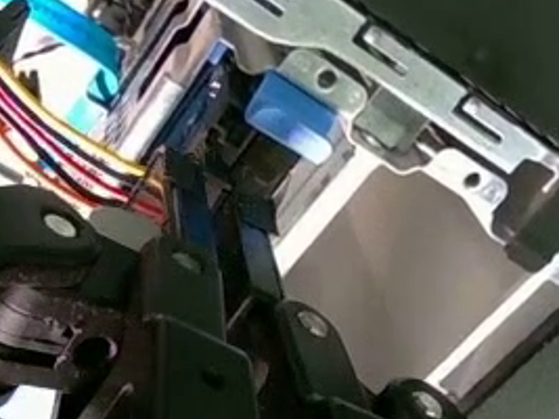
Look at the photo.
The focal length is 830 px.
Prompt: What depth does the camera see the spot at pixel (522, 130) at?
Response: 15.3 cm from the camera.

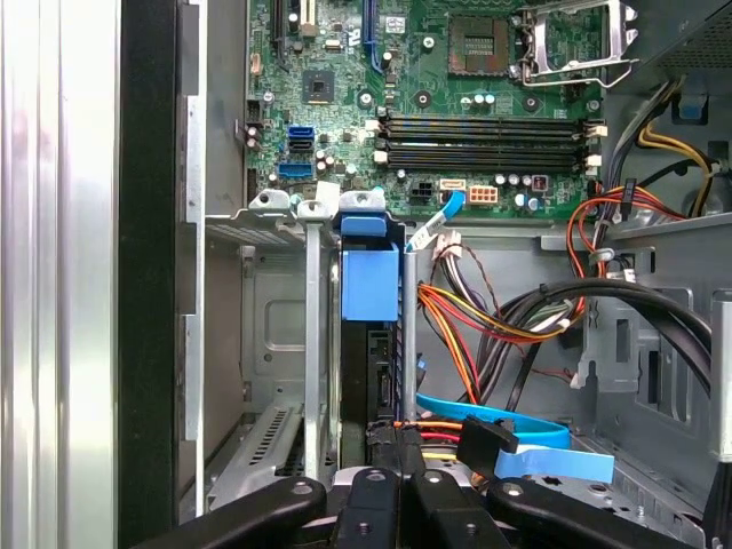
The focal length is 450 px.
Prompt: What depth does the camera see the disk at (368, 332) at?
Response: 17.2 cm from the camera.

